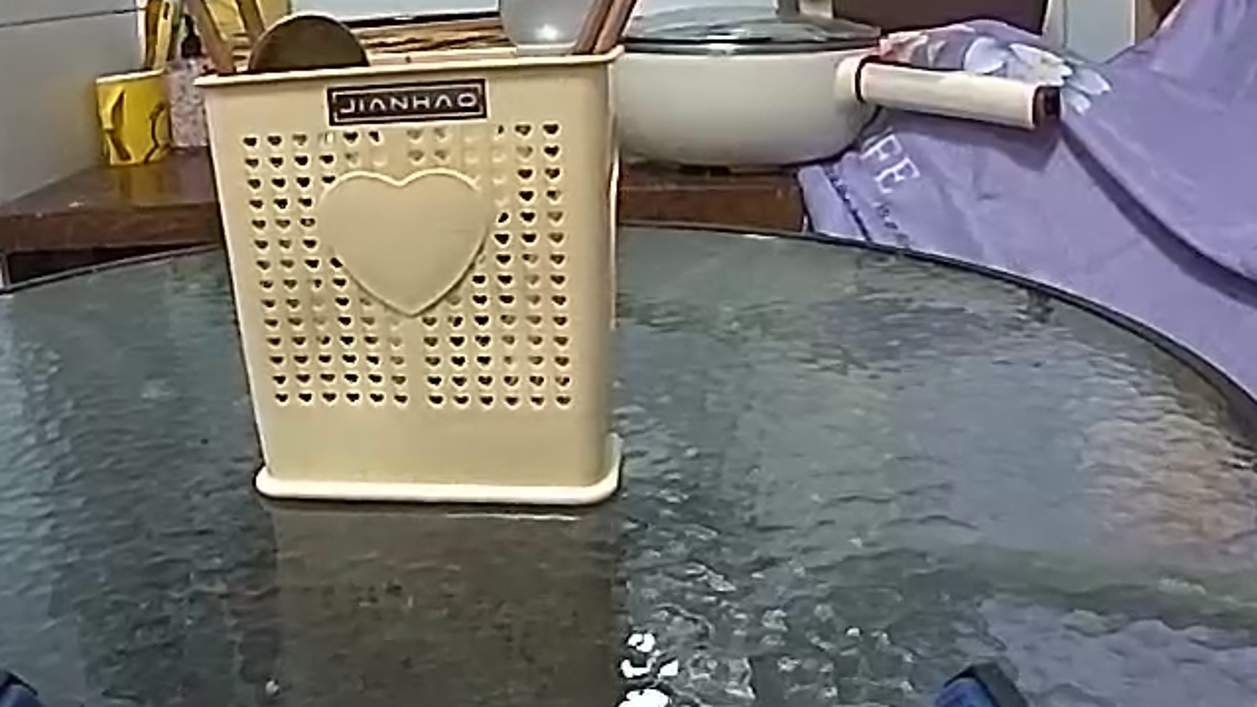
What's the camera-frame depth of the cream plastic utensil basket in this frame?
Approximately 15.9 inches.

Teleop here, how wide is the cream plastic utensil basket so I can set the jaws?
Maybe 5.2 inches.

